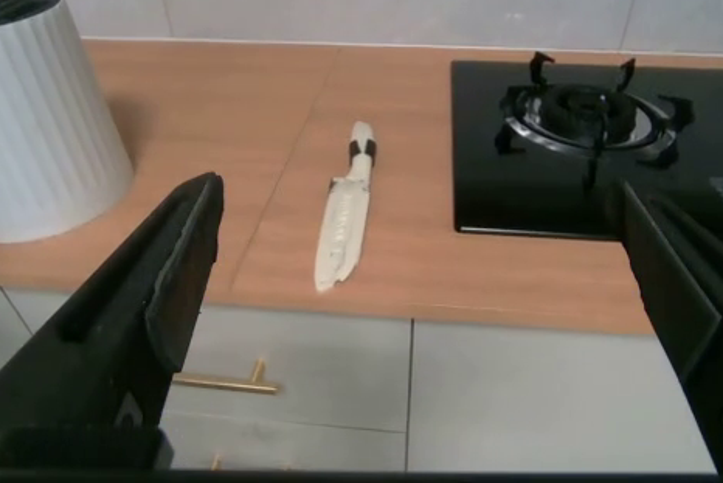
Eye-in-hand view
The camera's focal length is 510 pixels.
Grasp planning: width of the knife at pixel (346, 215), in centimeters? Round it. 4 centimeters
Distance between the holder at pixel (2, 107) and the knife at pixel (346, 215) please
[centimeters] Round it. 30 centimeters
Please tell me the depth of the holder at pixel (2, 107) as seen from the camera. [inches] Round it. 16 inches
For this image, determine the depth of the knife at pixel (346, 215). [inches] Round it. 18 inches
